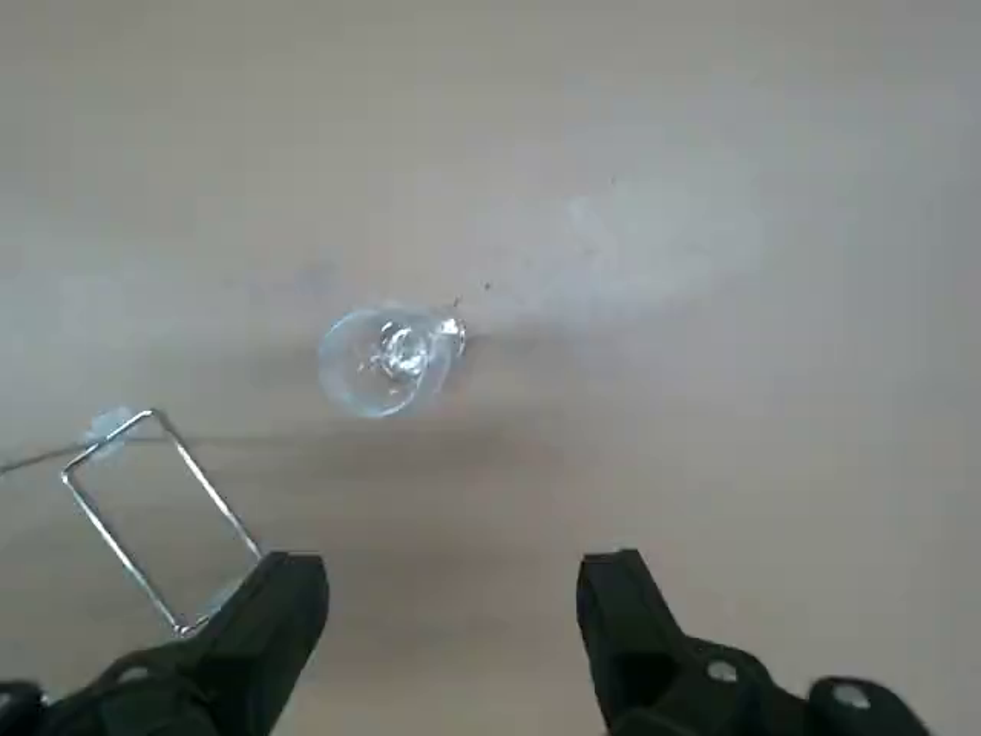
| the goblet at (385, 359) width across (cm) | 12.8 |
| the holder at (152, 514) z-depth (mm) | 572 |
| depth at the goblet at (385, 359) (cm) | 54.3 |
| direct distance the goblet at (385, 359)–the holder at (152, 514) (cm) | 27.8 |
